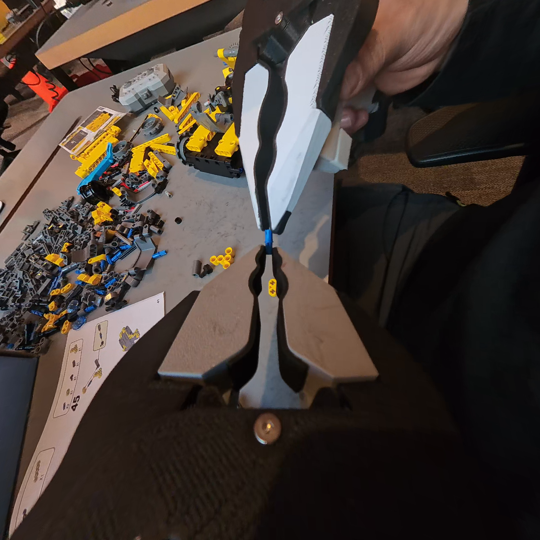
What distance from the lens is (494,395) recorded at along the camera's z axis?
0.112m

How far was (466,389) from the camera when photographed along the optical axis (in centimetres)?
12.4

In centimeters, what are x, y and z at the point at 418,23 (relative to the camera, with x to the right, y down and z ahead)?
(8.5, -14.1, 13.0)

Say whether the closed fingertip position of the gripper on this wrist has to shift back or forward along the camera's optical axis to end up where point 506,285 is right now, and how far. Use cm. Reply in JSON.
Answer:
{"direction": "back", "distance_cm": 3.4}

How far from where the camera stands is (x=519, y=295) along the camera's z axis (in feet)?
0.366

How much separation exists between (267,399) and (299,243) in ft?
0.436

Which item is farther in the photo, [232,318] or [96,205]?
[96,205]

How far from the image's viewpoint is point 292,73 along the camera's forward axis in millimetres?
119

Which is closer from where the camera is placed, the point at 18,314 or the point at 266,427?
the point at 266,427

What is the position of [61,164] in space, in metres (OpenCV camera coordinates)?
(-0.416, -0.211, 0.452)

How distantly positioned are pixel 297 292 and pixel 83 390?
0.247m

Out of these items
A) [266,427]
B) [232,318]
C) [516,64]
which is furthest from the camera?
[516,64]

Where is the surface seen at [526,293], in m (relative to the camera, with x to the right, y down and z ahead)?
(0.124, 0.011, 0.109)

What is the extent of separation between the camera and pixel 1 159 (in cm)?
219.1

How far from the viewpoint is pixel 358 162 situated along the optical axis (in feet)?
3.517

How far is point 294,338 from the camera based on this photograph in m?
0.075

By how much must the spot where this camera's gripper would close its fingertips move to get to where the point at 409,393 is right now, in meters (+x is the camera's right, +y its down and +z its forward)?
(0.037, 0.048, -0.092)

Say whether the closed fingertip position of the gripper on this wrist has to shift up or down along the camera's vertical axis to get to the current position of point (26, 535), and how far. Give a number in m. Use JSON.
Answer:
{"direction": "down", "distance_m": 0.061}

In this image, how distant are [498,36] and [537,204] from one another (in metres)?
0.119

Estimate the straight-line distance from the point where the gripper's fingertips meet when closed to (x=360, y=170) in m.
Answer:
1.091

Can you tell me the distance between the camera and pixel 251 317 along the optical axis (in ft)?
0.273

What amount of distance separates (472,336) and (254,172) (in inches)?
6.17

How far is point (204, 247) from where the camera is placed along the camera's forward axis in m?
0.248

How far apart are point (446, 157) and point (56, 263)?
1.620ft

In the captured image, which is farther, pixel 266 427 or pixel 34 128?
pixel 34 128

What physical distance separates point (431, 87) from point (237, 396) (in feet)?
0.918

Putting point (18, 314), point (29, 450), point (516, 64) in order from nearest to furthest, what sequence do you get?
point (516, 64)
point (29, 450)
point (18, 314)
